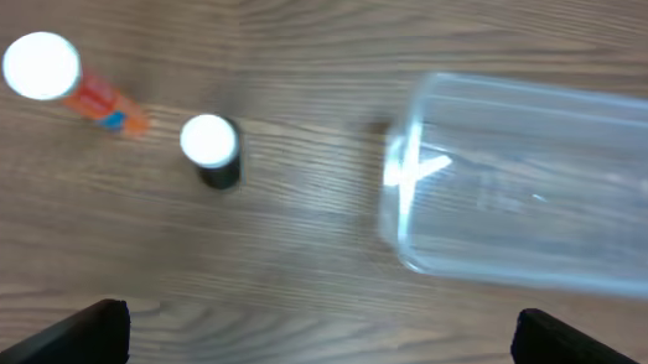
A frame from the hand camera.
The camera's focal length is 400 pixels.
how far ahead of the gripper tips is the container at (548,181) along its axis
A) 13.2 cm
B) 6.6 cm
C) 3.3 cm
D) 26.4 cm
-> D) 26.4 cm
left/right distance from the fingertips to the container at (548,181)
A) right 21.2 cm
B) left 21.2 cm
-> A) right 21.2 cm
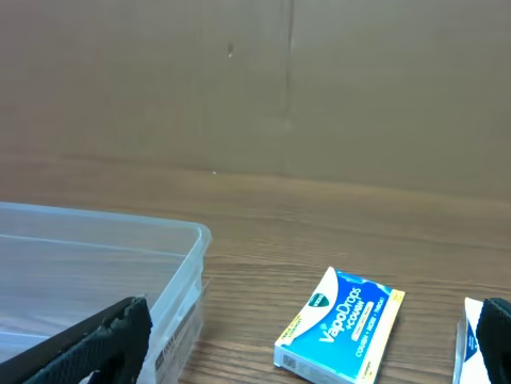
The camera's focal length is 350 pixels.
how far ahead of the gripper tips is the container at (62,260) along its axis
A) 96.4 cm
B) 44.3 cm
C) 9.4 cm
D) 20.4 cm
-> D) 20.4 cm
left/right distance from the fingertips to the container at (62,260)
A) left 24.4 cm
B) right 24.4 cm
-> A) left 24.4 cm
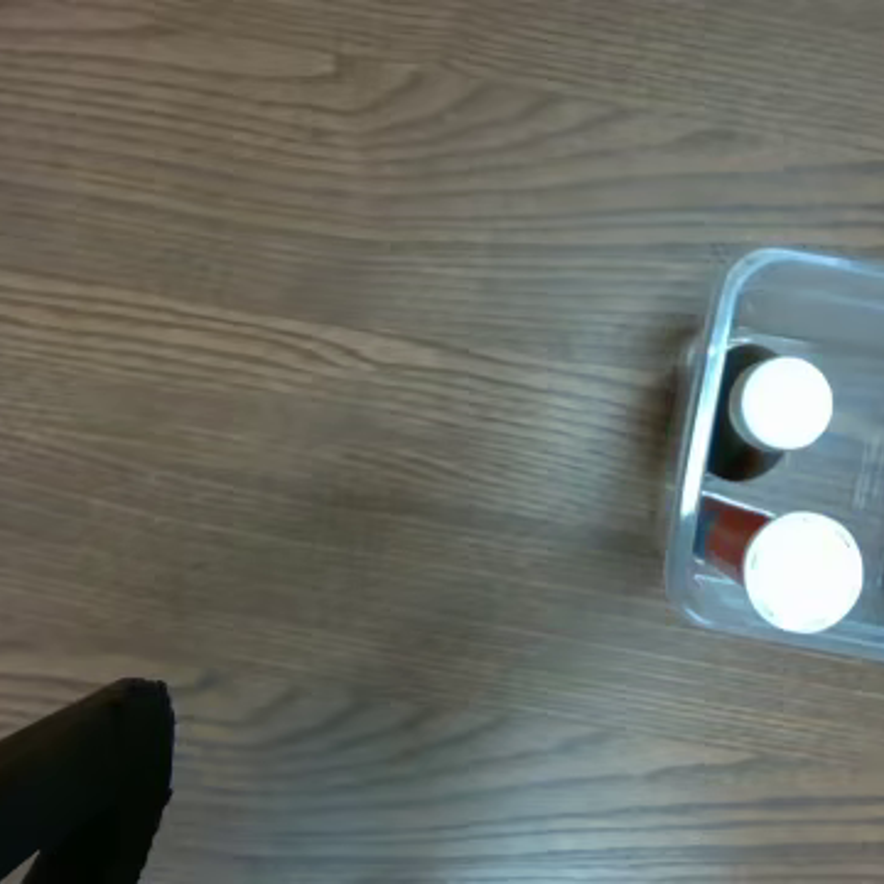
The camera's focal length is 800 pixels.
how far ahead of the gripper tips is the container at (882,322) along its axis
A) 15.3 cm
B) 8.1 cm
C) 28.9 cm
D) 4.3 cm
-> C) 28.9 cm
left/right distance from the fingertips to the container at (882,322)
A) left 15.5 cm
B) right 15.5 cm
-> B) right 15.5 cm
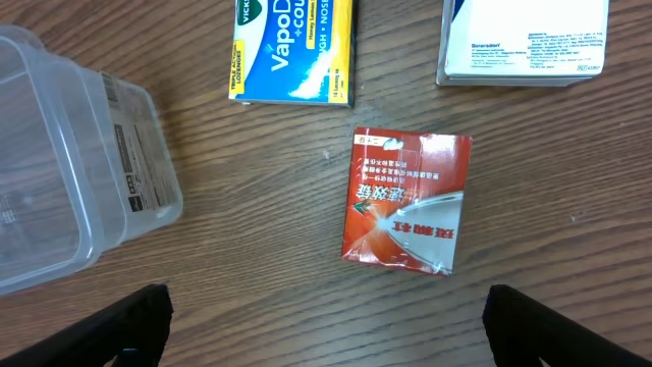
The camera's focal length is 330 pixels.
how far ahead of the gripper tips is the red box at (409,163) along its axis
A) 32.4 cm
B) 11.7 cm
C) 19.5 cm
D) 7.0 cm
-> B) 11.7 cm
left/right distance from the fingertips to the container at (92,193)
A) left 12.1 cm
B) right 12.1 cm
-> A) left 12.1 cm
